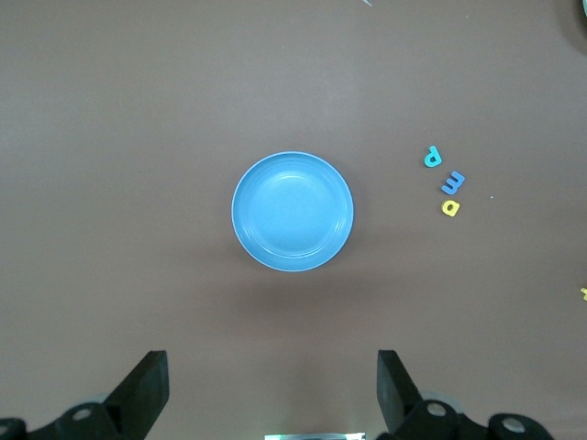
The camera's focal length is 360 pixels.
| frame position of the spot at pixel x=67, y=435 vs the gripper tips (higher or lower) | lower |
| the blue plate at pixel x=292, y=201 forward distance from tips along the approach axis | 43.8 centimeters |
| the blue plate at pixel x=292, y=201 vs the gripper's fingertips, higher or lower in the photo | higher |
